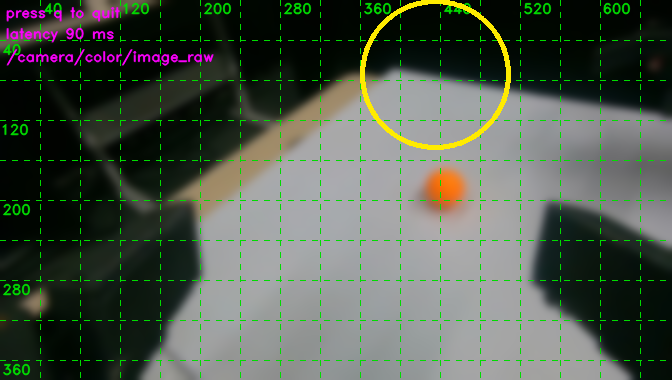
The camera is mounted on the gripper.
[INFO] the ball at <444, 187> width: 4.0 cm
